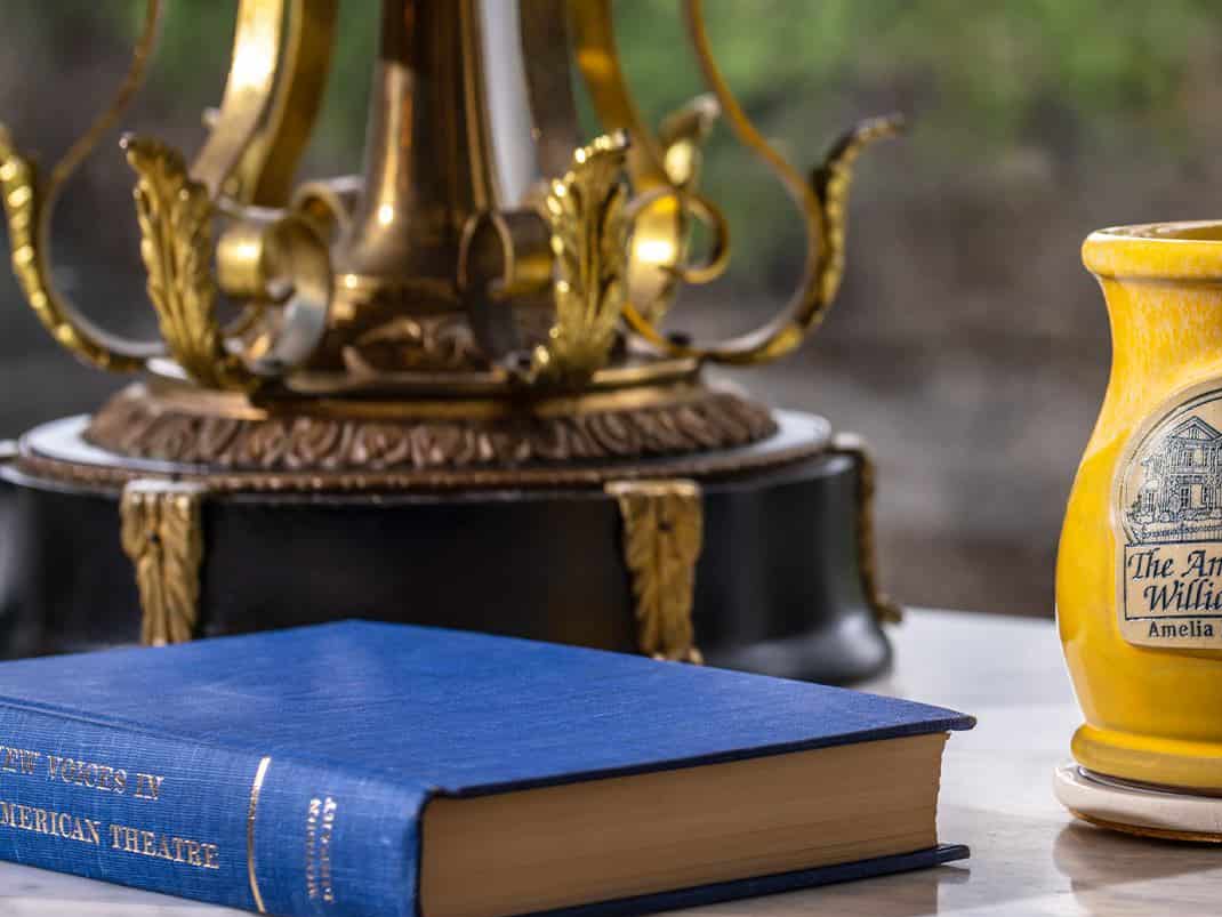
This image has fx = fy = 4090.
Looking through the camera, the decorative metal foot seen at (660, 562) is about one hundred one centimetres away.
As the crow flies, the spot at (1168, 751) to the decorative metal foot seen at (660, 562) is twenty-one centimetres.
From the lens, the gold leaf ornament seen at (181, 264) is about one hundred centimetres away.
Measured from the camera, the ornate bronze trim seen at (419, 435) is one hundred one centimetres away.
From the camera's viewpoint, the farther of the spot at (543, 440) and the spot at (1168, 751) is the spot at (543, 440).
The spot at (154, 778) has a depth from the camera of eighty centimetres.
Looking through the camera, the spot at (436, 450) is about one hundred one centimetres away.
